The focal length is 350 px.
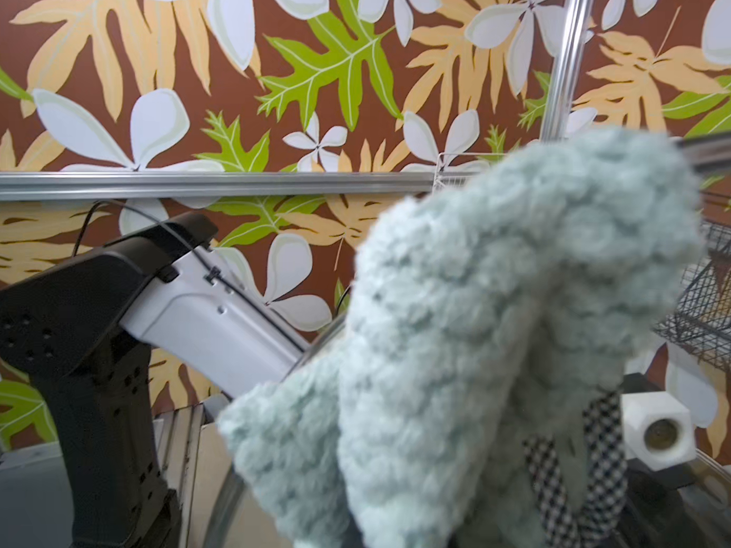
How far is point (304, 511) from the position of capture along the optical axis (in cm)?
7.5

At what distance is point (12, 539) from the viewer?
51.1cm

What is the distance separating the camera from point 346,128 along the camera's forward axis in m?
0.598

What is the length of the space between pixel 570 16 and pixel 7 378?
1.111 metres

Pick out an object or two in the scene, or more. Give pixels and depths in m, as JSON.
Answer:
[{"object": "fluffy pale teal cloth", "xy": [493, 335], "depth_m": 0.057}]

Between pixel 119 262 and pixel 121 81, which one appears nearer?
pixel 119 262

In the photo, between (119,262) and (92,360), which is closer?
(119,262)

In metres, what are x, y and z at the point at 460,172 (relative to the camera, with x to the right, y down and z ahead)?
(0.195, -0.192, 0.700)

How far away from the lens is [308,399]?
0.073 metres

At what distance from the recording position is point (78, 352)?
0.245 metres

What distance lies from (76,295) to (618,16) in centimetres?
83.2

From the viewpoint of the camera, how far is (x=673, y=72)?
50.4 centimetres

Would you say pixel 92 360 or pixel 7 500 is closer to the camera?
pixel 92 360

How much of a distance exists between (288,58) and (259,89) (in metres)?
0.061

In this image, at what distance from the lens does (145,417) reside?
333 mm

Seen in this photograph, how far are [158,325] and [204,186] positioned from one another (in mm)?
350

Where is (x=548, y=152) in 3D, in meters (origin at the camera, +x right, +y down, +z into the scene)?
(0.031, -0.019, 0.057)

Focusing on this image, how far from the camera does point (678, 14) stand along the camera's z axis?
49.0 cm
